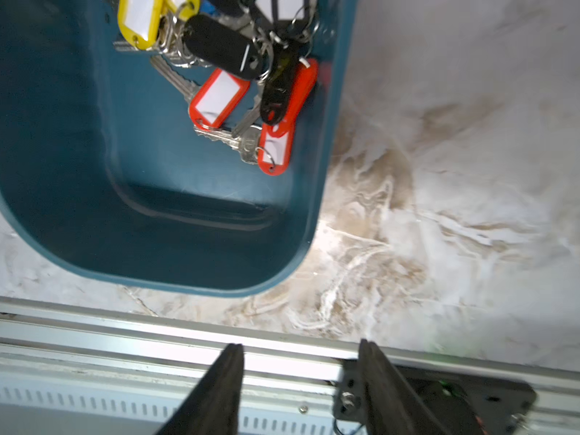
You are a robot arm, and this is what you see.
Of the two objects the red-tagged key at (x=224, y=89) and the yellow tag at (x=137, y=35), the closer one to the fingertips is the red-tagged key.
The vertical direction in the image that takes the gripper away from the silver key at (x=188, y=88) is down.
Increasing the gripper's distance from the silver key at (x=188, y=88) requires a lateral move to the right.
